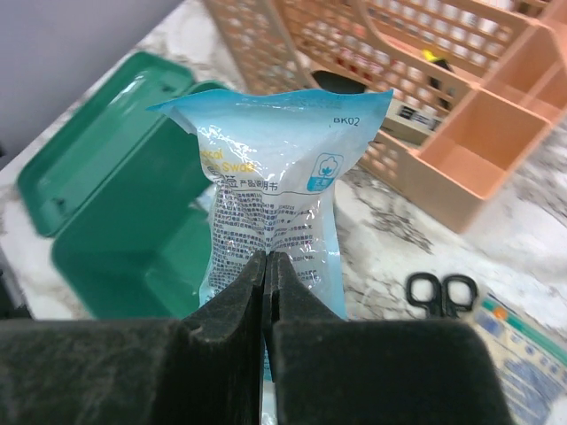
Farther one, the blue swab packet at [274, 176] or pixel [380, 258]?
Pixel [380, 258]
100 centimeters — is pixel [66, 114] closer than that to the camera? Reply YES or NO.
YES
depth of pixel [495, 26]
About 33.1 centimeters
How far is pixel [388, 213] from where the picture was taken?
About 35.9 centimeters
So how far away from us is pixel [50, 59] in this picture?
About 52.6 centimeters
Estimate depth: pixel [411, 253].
About 34.0 centimeters
